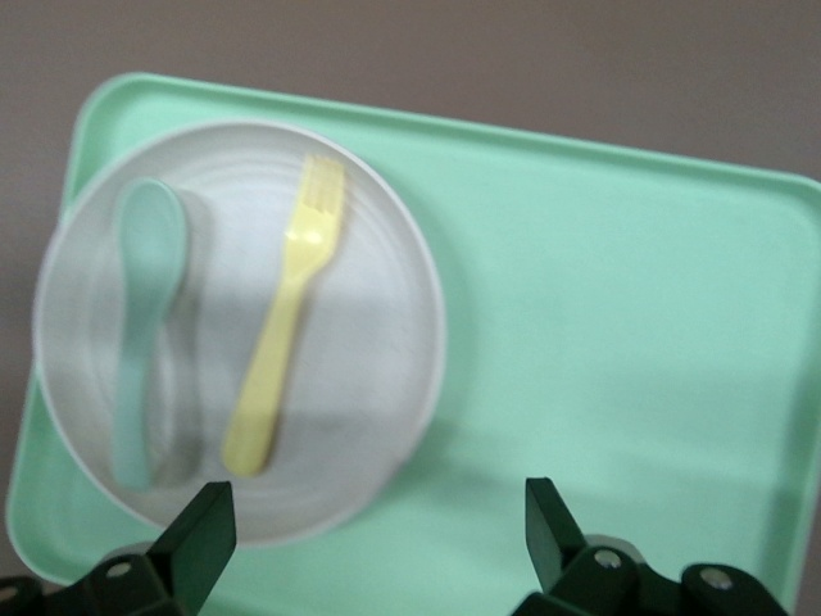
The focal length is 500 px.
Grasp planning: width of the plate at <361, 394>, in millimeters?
About 195 mm across.
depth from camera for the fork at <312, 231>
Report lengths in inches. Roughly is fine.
Close to 9 in.
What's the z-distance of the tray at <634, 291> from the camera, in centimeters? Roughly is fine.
23 cm from the camera.
